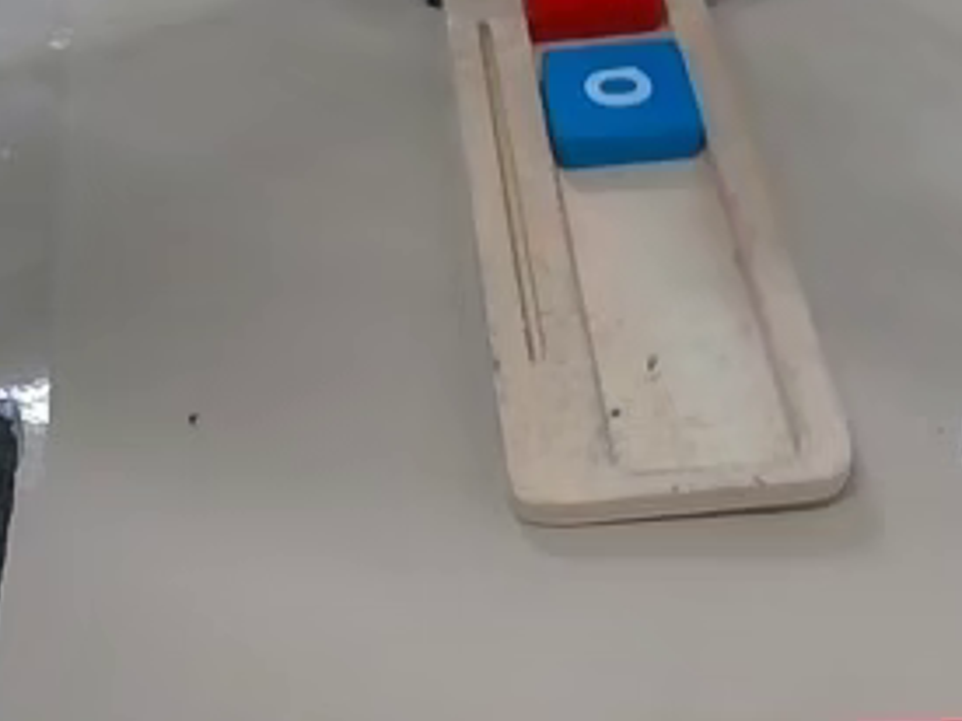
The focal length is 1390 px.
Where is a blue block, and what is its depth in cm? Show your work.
Position in the image: (617, 96)
Edge pixels: (549, 114), (694, 93)
Size in pixels = sqrt((694 - 549)^2 + (114 - 93)^2) = 147 px
Physical size: about 3.2 cm
Distance = focal length * physical size / size in pixels = 1390 * 3.2 / 147 = 30.3 cm
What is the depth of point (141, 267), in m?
0.280
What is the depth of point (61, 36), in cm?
33.5
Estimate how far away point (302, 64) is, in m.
0.324
